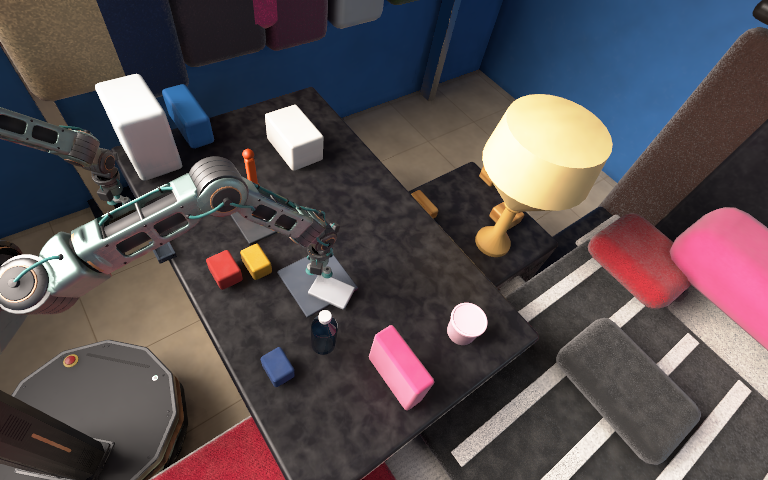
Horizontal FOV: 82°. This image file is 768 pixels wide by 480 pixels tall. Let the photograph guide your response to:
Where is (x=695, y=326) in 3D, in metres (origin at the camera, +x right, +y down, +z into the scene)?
(1.198, 0.333, 1.697)

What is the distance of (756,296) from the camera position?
1431 millimetres

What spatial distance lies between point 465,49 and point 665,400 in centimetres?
260.2

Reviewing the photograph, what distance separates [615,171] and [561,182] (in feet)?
6.399

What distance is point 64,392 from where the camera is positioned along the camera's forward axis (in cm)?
151.9

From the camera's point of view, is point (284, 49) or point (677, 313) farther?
point (284, 49)

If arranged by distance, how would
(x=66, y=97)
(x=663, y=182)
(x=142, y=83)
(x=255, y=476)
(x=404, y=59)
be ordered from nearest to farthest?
(x=255, y=476) → (x=142, y=83) → (x=66, y=97) → (x=663, y=182) → (x=404, y=59)

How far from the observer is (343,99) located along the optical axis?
9.169ft

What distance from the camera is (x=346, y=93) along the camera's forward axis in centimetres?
277.2

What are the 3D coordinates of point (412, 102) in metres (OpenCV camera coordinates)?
(0.201, -0.967, 3.105)

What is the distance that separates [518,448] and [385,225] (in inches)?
31.88

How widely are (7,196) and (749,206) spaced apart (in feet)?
10.518

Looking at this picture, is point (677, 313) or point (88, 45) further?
point (677, 313)

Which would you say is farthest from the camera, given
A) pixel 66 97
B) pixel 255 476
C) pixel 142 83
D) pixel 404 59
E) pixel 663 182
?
pixel 404 59

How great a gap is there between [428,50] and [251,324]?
2.362 metres

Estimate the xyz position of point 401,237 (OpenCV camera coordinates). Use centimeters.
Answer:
(5.9, -0.8, 148.9)

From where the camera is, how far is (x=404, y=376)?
1.057m

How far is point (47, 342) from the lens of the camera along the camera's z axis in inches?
72.83

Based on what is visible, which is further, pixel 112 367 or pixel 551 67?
pixel 551 67

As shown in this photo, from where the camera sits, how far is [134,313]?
6.466 feet

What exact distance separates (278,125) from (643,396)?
1.496 m

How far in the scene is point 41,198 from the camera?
81.35 inches

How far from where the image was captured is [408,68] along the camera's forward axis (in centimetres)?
295.1
